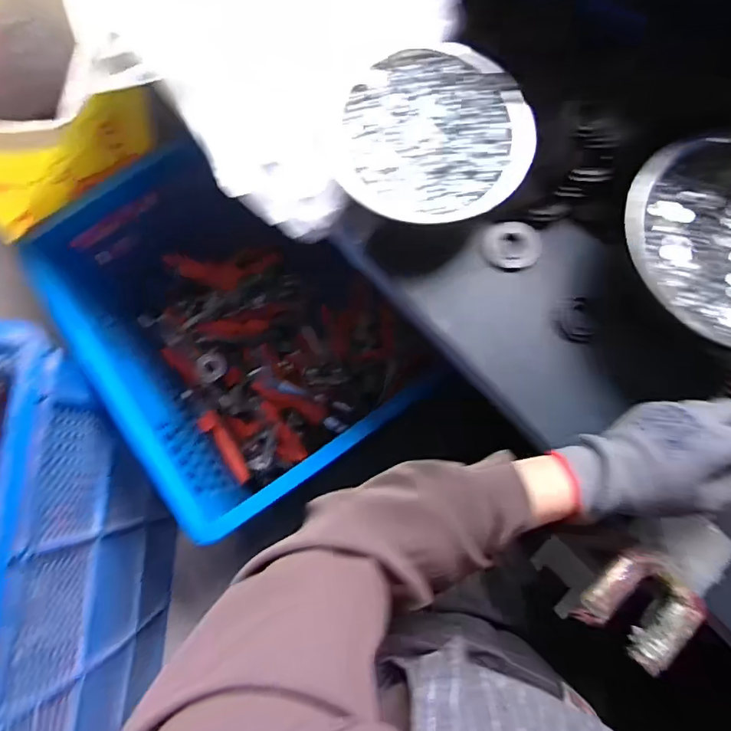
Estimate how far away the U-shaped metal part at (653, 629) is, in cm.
38.9
